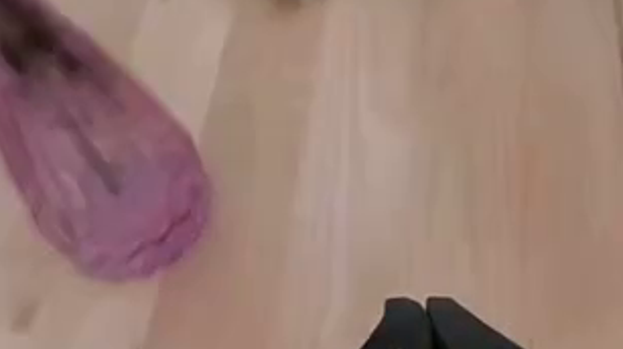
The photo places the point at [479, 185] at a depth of 26 cm.
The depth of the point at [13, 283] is 27 cm.
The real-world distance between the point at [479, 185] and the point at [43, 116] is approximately 16 cm.
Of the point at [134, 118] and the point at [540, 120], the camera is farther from the point at [540, 120].
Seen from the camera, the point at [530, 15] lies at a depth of 31 cm.
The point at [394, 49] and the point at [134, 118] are 13 cm apart.
